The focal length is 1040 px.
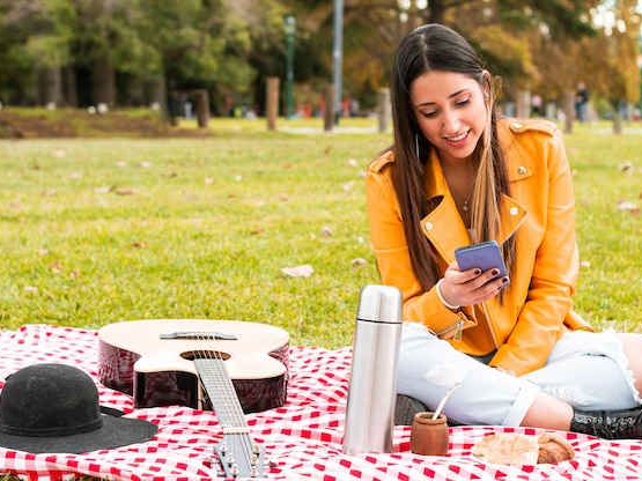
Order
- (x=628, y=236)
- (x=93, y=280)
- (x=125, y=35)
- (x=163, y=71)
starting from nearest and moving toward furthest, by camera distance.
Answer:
(x=93, y=280) → (x=628, y=236) → (x=125, y=35) → (x=163, y=71)

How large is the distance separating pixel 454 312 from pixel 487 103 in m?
0.65

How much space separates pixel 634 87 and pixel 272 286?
4411 cm

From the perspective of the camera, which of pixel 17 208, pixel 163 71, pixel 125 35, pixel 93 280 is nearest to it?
pixel 93 280

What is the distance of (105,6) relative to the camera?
24.0 meters

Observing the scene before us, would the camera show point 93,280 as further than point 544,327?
Yes

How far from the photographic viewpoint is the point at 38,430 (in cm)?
265

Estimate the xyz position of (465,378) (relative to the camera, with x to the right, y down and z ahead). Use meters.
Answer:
(0.41, 0.39, 2.93)

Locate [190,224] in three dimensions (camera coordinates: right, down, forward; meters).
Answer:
(-0.86, -0.10, 6.83)

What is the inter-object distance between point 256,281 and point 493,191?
2260 millimetres

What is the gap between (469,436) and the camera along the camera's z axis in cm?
283

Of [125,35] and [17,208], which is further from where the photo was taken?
[125,35]

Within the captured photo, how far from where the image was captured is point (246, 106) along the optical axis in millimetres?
47455

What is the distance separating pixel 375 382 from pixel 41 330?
201 centimetres

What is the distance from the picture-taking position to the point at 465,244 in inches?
123

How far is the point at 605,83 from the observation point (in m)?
44.2

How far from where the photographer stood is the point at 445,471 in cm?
248

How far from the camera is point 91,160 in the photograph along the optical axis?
1167 centimetres

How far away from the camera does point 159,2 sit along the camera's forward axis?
25.9 metres

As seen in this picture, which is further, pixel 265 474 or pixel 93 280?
pixel 93 280

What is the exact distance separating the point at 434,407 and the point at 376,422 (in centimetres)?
46

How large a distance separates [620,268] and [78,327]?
284 cm

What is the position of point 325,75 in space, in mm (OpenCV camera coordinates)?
(181, -6428, 40406)
